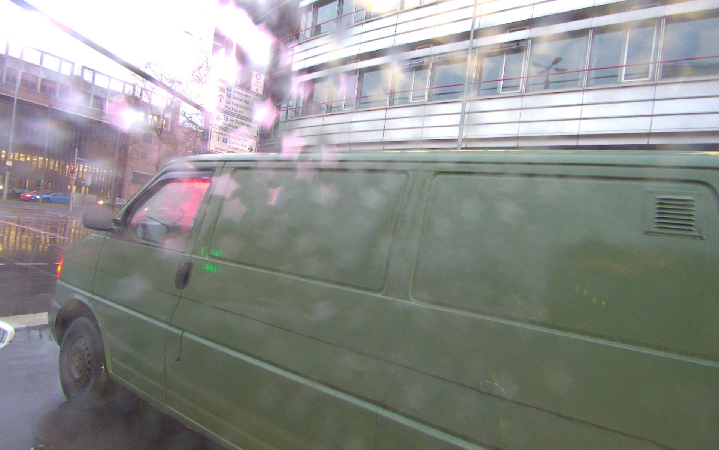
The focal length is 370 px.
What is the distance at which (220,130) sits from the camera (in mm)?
15371

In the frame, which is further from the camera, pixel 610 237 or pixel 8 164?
pixel 8 164

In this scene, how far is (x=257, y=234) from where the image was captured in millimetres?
1896

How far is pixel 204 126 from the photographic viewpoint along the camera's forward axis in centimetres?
1519

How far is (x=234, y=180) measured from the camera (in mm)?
2108

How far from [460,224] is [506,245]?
6.7 inches

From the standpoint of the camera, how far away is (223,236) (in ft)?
6.78

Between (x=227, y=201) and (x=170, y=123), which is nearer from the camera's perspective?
(x=227, y=201)

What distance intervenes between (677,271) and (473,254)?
1.94 feet

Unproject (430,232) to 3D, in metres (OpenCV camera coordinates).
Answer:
(0.25, -0.01, 1.36)

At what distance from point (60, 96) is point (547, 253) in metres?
76.2

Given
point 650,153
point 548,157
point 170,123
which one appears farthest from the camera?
point 170,123

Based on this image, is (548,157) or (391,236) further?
(391,236)

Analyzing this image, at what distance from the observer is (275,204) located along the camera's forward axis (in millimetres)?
1889

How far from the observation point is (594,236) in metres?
1.14

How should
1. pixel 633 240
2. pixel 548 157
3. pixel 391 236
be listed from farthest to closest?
pixel 391 236, pixel 548 157, pixel 633 240

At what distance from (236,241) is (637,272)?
174 centimetres

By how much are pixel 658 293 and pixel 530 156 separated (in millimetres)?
596

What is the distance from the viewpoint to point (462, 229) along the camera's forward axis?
1302mm

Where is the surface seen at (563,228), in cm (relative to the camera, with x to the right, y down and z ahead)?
(64, -2, 118)

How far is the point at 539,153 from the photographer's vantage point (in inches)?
55.3

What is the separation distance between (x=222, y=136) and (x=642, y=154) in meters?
16.2

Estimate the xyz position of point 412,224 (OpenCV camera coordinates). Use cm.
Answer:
(19, -4, 140)
